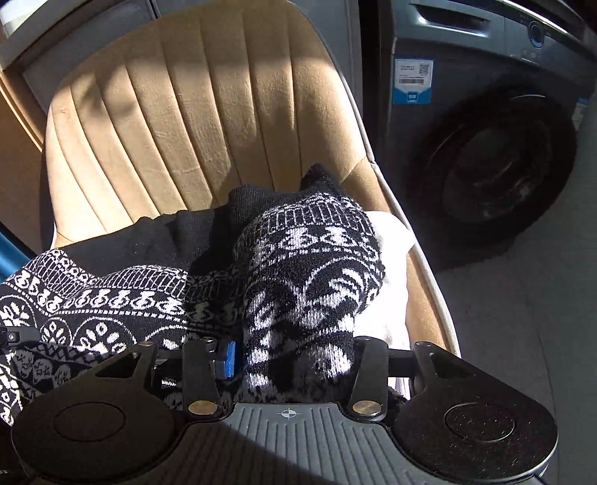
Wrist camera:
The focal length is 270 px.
Query: Find the distance between the surface at (216,277) and the camera.
Result: It's 19.6cm away.
Query: Need the closer of the surface at (164,278) and the surface at (206,165) to the camera.
Result: The surface at (164,278) is closer to the camera.
Query: which is deeper the surface at (340,81) or the surface at (487,356)
Result: The surface at (487,356) is the farther one.
